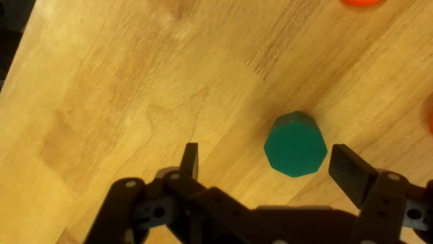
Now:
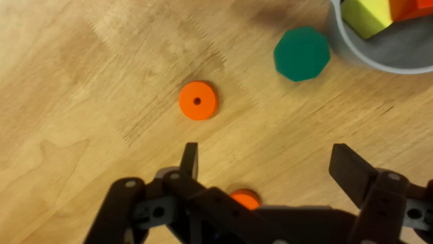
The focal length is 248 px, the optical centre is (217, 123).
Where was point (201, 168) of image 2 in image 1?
[380, 79]
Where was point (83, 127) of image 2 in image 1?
[198, 73]
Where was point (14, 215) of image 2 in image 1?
hidden
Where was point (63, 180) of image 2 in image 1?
[180, 151]
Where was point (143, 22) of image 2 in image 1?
out of view
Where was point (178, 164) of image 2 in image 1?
[341, 84]
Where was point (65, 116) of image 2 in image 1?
[172, 66]
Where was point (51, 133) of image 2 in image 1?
[157, 94]
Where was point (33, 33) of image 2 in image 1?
out of view
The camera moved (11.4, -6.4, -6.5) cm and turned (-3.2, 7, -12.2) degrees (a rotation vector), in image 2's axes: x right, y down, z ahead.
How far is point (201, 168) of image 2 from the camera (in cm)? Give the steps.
In image 1: (380, 79)
Lens distortion: small
With the camera's turn undone = (380, 79) rotated by (3.2, -7, 12.2) degrees = (347, 99)
Shift in x = 347 − 201 = 146 px
Pixels from centre = 347 − 217 = 130 px
Depth = (focal length × move right − pixels from centre × move ahead) / shift = (248 × 11.4 − 130 × (-6.5)) / 146 = (2827.2 − (-845)) / 146 = 3672.2 / 146 = 25.2 cm
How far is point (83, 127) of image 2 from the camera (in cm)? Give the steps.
In image 1: (198, 73)
Lens distortion: small
With the camera's turn undone = (198, 73) rotated by (3.2, -7, 12.2) degrees = (180, 51)
Shift in x = 180 − 83 = 97 px
Pixels from centre = 180 − 217 = -37 px
Depth = (focal length × move right − pixels from centre × move ahead) / shift = (248 × 11.4 − (-37) × (-6.5)) / 97 = (2827.2 − 240.5) / 97 = 2586.7 / 97 = 26.7 cm
